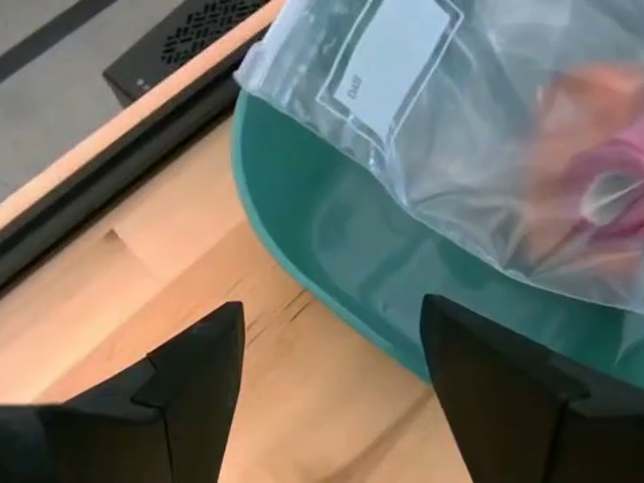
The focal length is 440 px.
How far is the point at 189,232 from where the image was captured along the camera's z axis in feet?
0.743

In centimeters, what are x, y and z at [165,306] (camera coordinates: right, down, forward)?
(-8.0, 3.3, 21.6)

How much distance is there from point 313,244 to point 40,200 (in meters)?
0.141

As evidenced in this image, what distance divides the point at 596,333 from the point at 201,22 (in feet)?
1.908

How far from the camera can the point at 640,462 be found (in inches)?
1.95

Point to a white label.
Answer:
(388, 57)

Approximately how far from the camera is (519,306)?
233mm

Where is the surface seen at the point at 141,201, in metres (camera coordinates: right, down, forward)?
(-0.097, -0.021, 0.227)

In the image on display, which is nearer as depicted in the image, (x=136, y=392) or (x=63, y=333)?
(x=136, y=392)

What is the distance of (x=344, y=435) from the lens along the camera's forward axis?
0.694ft

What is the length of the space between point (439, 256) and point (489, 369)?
163mm

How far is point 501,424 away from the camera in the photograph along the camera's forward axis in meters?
0.074

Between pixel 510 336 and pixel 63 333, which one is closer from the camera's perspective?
pixel 510 336

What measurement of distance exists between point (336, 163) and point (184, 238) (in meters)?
0.091

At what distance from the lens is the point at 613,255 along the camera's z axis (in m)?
0.205

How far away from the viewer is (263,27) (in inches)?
10.00

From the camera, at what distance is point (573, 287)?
206mm

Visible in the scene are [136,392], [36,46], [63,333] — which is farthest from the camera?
[36,46]
